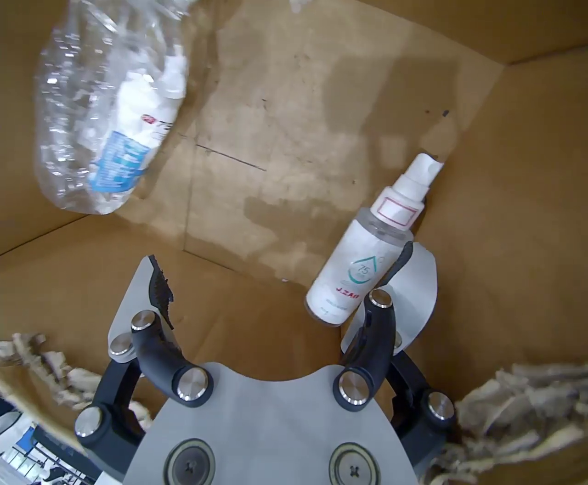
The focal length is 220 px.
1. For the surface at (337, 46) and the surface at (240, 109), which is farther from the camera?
Looks like the surface at (240, 109).
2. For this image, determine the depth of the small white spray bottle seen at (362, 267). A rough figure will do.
It's 15 centimeters away.
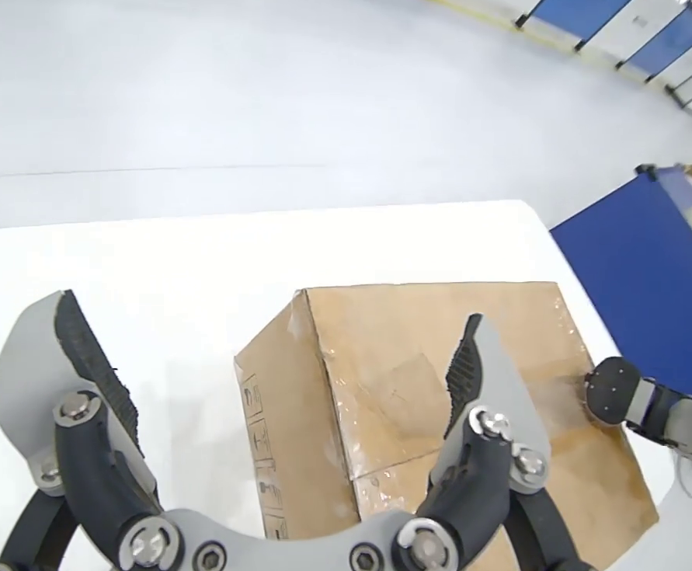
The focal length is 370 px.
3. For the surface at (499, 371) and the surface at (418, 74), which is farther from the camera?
Looks like the surface at (418, 74).
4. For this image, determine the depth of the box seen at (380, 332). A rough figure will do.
It's 26 centimeters away.
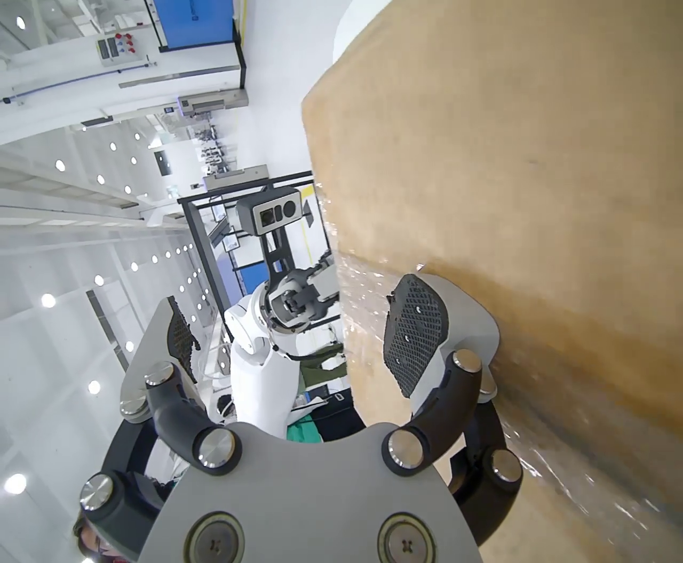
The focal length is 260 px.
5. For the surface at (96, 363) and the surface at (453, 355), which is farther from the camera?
Looks like the surface at (96, 363).
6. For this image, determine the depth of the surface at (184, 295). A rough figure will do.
It's 572 centimeters away.
